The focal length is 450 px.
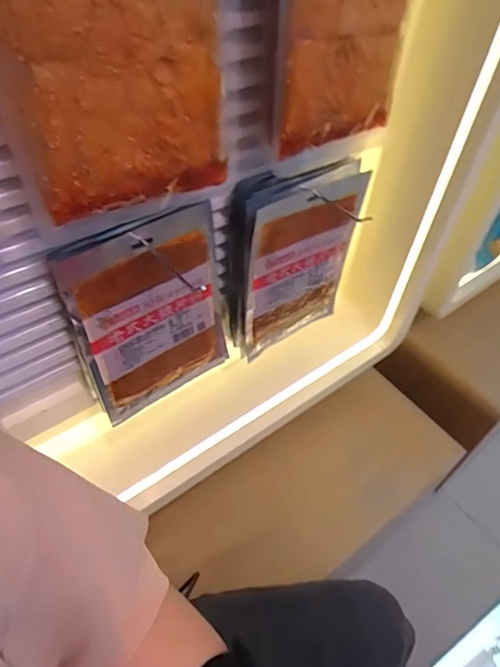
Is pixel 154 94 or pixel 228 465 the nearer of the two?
pixel 154 94

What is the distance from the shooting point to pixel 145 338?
0.526 meters

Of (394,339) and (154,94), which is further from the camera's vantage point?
(394,339)

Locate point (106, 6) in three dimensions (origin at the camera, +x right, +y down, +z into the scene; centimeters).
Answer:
(-8.8, -20.0, 27.8)

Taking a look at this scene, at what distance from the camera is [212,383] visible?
723 mm

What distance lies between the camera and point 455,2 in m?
0.511

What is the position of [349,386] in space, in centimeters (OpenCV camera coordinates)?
(16.5, 8.8, 75.5)

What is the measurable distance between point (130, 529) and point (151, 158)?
0.273 meters

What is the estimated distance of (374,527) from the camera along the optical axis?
67.5 centimetres

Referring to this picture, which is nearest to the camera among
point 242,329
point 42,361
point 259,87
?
point 259,87

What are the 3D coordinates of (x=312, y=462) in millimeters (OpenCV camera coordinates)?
(96, 198, 698)

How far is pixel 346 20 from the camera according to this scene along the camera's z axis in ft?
1.249

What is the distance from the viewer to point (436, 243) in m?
0.642

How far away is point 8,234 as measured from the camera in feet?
1.293

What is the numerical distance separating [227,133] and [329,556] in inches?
22.56

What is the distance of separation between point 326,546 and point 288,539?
5.7 centimetres

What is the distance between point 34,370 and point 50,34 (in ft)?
1.118

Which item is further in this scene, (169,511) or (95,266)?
(169,511)

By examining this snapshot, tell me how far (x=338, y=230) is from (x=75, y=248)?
12.81 inches

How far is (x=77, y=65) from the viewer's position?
0.941 ft

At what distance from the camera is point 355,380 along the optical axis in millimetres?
765

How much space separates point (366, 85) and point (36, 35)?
293 millimetres

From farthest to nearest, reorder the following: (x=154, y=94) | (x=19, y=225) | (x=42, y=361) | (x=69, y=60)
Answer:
1. (x=42, y=361)
2. (x=19, y=225)
3. (x=154, y=94)
4. (x=69, y=60)
